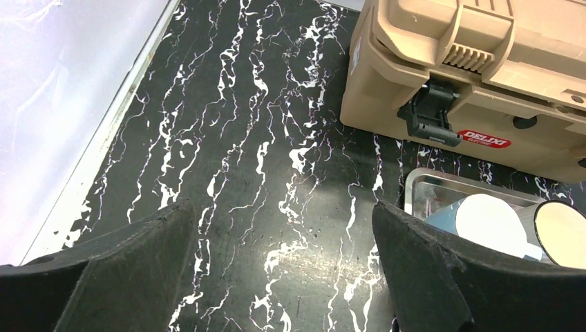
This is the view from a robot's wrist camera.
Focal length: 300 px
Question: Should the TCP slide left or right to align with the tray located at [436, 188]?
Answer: Right.

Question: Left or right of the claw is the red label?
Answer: Right.

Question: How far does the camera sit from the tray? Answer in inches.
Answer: 18 in.

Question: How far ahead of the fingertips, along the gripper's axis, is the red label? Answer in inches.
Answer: 9 in.

